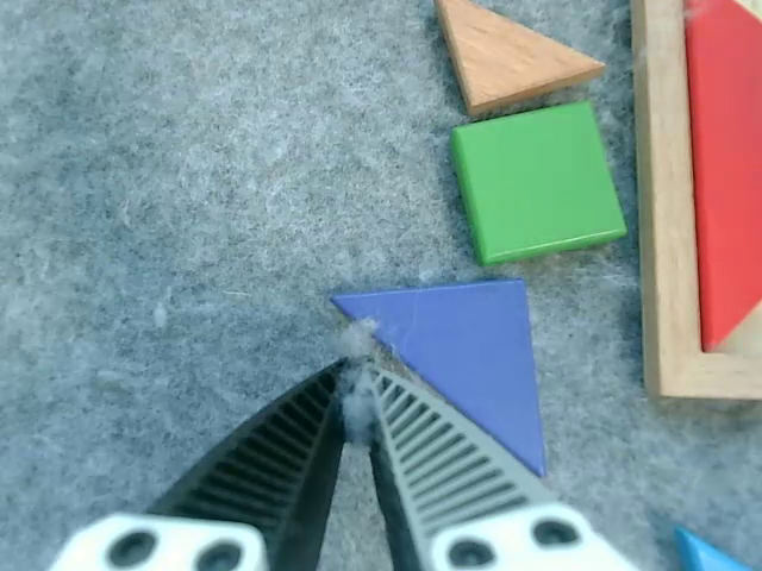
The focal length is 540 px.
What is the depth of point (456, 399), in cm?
12.5
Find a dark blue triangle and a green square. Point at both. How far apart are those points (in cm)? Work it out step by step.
Dark blue triangle: pixel (463, 351), depth ≈ 12.6 cm
Green square: pixel (536, 181), depth ≈ 13.0 cm
Gap across the image ≈ 4.4 cm
Depth gap = 13.0 - 12.6 = 0.4 cm
Distance = √(gap across the image² + depth gap²) = √(4.4² + 0.4²) = 4.4 cm
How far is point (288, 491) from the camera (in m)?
0.087
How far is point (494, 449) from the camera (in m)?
0.092
